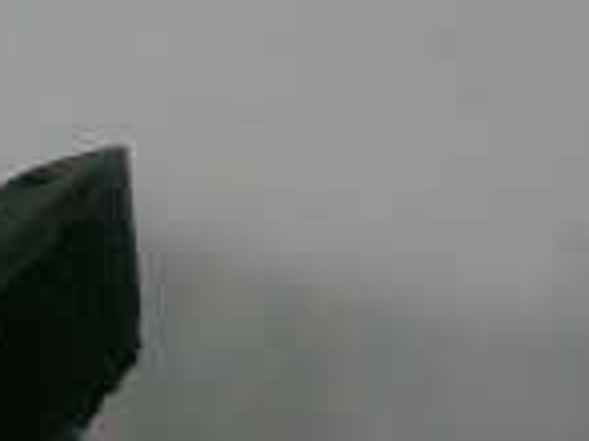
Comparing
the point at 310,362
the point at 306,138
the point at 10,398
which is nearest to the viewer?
the point at 10,398

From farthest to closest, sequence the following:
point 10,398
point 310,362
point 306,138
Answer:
point 306,138 → point 310,362 → point 10,398

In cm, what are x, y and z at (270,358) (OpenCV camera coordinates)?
(-0.3, 2.0, 12.9)

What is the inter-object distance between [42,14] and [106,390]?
0.096m

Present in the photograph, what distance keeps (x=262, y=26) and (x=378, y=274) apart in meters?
0.058

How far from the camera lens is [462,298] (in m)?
0.136

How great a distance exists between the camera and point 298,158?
15.0 centimetres

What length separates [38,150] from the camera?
5.80 inches

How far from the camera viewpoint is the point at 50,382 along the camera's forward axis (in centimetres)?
8.0

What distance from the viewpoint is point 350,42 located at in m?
0.166

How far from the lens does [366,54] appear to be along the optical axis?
0.164 m

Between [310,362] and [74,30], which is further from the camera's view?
[74,30]

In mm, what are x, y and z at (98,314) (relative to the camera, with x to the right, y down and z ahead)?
(-18, 9, 88)

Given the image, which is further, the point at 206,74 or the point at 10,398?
the point at 206,74

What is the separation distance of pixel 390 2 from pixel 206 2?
0.036 metres

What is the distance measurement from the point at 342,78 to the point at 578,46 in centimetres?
5.0

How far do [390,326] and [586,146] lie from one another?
53 millimetres

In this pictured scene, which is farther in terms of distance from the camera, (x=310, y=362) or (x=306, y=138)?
(x=306, y=138)

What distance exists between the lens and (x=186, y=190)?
5.69 inches

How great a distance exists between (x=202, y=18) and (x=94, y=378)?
0.095 metres

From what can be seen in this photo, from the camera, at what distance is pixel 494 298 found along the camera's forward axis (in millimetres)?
136

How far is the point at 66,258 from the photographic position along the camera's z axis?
0.080 metres

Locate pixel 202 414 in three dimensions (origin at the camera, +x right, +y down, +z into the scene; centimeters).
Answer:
(-1.2, 2.6, 12.4)
